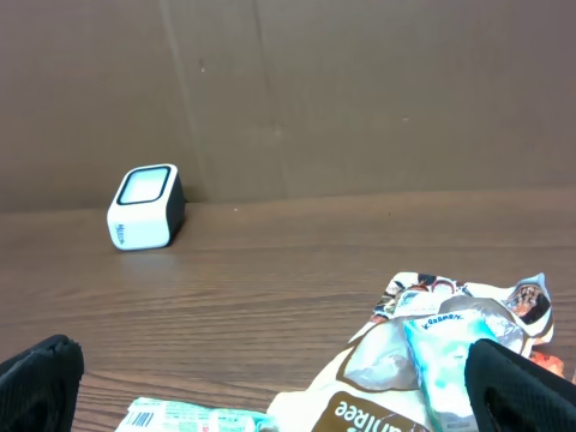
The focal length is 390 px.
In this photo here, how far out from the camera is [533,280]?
1.001 feet

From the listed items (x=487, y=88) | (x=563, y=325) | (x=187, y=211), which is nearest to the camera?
(x=563, y=325)

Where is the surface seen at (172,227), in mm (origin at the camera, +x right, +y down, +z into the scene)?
(-169, 17, 564)

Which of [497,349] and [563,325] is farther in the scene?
[563,325]

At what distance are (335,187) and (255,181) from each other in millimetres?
136

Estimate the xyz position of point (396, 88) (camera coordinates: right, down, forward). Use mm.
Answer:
(152, -179, 546)

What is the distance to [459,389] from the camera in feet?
0.725

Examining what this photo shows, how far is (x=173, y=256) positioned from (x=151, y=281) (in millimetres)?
58

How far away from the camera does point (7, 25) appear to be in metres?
0.638

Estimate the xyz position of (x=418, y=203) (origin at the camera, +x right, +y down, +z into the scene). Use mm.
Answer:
(188, -18, 566)

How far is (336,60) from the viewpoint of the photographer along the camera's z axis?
545mm

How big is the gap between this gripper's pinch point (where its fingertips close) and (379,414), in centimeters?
18.3

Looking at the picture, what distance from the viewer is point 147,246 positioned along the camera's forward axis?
21.94 inches

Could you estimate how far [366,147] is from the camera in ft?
1.944

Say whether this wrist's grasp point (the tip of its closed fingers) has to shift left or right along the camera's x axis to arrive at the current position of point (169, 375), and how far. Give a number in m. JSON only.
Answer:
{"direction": "left", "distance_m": 0.102}

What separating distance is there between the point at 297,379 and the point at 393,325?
3.76 inches

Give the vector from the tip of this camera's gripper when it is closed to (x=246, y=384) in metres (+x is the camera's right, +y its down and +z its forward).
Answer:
(-0.032, 0.104, 0.225)

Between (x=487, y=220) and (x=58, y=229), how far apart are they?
68.6 centimetres

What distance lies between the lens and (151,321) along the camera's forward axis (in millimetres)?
412

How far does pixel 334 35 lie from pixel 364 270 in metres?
0.323

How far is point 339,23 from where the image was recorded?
52.3 cm

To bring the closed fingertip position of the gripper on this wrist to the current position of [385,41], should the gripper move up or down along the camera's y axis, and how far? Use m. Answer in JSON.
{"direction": "up", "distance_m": 0.269}

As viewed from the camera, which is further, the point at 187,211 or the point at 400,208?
the point at 187,211

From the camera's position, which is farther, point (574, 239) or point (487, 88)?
point (487, 88)

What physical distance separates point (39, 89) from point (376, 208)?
62.2 centimetres

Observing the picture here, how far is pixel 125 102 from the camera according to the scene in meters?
0.650

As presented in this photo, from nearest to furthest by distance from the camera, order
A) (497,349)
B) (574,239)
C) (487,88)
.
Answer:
(497,349), (574,239), (487,88)
